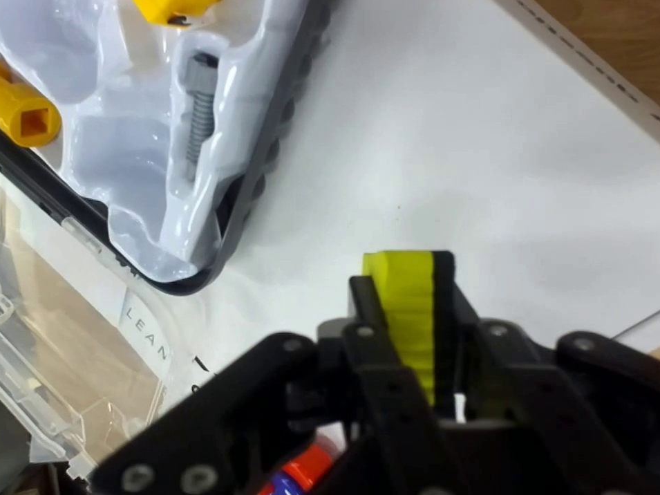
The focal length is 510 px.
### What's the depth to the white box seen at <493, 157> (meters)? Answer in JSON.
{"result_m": 0.191}

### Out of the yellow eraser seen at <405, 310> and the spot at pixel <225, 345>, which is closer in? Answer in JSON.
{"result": "yellow eraser seen at <405, 310>"}

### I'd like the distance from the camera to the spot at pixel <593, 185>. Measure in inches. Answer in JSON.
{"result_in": 6.9}

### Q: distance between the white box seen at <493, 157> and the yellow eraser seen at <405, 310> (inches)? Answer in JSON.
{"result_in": 3.1}

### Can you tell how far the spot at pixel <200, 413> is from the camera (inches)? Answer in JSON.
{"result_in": 3.8}

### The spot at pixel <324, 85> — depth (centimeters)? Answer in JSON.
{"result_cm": 21.9}

